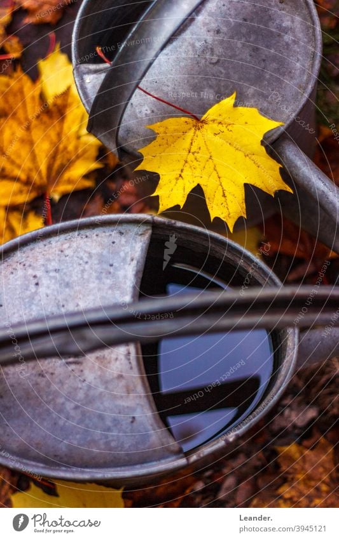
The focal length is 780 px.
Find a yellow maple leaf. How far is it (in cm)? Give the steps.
Location: (214, 159)
Opposite edges: (136, 169), (272, 159)
Size in the image = √((272 − 136)² + (169 − 159)²) = 136 px
Real size ≈ 9.1 cm
Depth = focal length × real size ÷ size in the image = 780 × 9.1 ÷ 136 = 52.2 cm
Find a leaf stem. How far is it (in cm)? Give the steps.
Location: (149, 93)
Opposite edges: (95, 49), (198, 121)
Size in the image = √((198 − 95)² + (121 − 49)²) = 126 px
Real size ≈ 8.9 cm
Depth = focal length × real size ÷ size in the image = 780 × 8.9 ÷ 126 = 55.1 cm
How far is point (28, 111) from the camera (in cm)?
60.9
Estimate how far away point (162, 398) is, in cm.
48.7
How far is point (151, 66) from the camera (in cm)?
50.3
